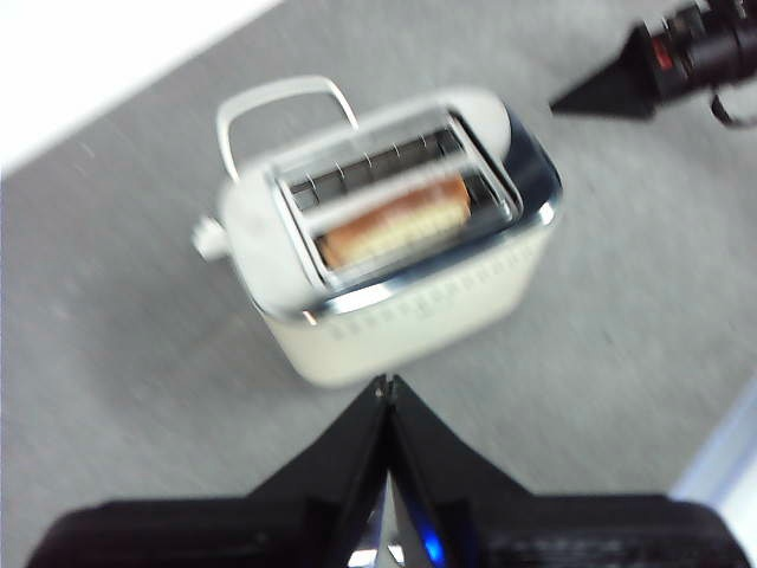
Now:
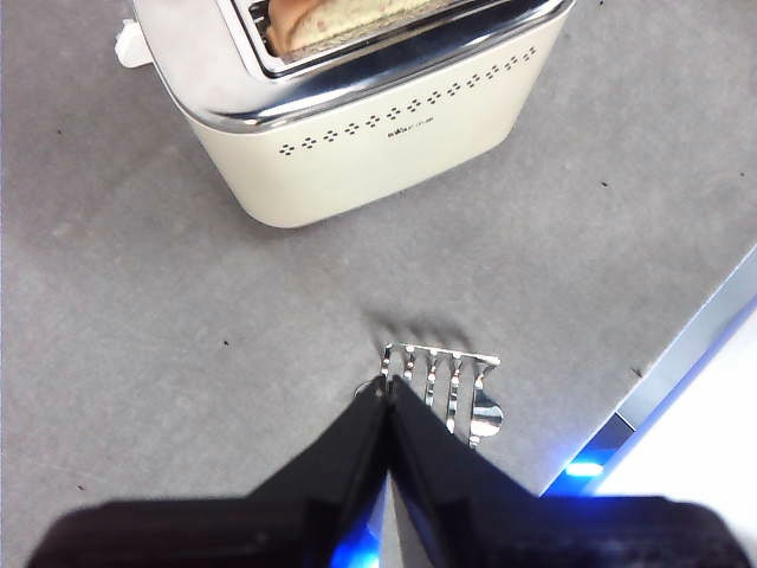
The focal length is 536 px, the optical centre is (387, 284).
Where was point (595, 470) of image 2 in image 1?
out of view
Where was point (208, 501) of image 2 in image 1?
on the gripper
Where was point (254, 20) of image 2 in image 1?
[316, 245]
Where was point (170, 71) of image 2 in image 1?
[250, 281]
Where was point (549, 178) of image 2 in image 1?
[558, 335]
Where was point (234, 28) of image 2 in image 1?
[300, 251]
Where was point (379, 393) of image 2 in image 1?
on the gripper
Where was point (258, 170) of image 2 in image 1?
[313, 349]
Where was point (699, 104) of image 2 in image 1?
[686, 267]
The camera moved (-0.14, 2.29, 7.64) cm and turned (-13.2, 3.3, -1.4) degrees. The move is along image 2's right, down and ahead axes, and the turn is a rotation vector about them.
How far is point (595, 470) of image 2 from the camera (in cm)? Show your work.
Match in image 1: out of view, so can't triangulate
Estimated depth: about 42.7 cm
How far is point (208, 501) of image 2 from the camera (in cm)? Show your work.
Match in image 1: it moves with the camera, so can't triangulate
Estimated depth: about 5.8 cm
